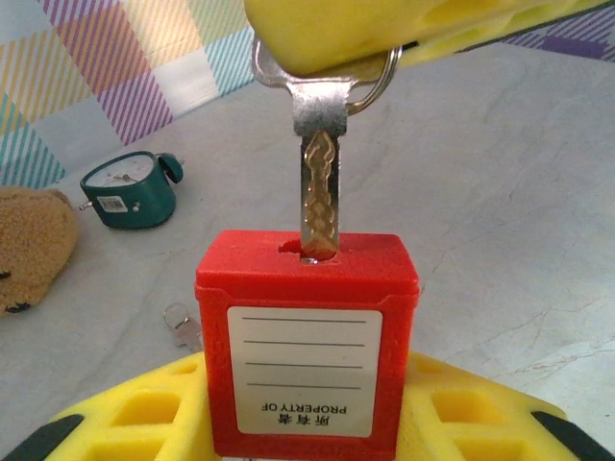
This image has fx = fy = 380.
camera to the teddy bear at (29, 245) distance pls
about 13.1 in
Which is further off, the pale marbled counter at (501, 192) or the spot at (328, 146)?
the pale marbled counter at (501, 192)
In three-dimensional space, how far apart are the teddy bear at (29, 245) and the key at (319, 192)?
about 14.2 in
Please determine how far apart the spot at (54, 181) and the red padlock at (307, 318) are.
about 23.2 in
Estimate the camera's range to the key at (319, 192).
about 2.7 in
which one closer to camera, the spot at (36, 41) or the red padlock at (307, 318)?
the red padlock at (307, 318)
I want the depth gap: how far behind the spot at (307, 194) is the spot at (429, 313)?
about 8.5 in
